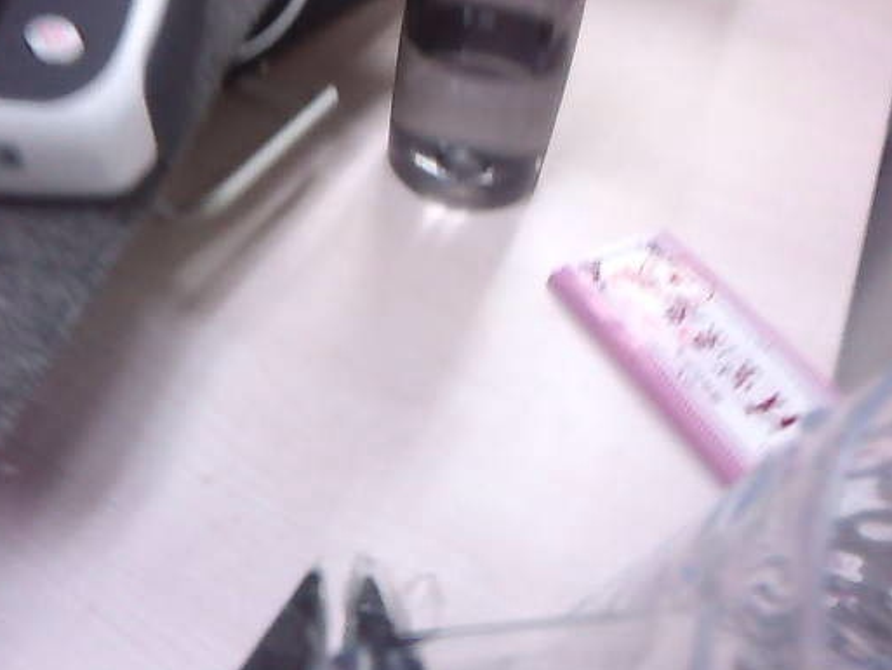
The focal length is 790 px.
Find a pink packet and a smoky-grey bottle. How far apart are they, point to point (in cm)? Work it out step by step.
Pink packet: pixel (691, 352), depth ≈ 28.9 cm
Smoky-grey bottle: pixel (492, 23), depth ≈ 28.1 cm
Difference in the image plane ≈ 13.9 cm
Depth difference = 28.9 - 28.1 = 0.8 cm
Total distance = sqrt(difference in the image plane^2 + depth difference^2) = sqrt(13.9^2 + 0.8^2) = 13.9 cm
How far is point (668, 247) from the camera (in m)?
0.325
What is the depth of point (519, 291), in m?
0.311
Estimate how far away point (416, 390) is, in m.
0.275
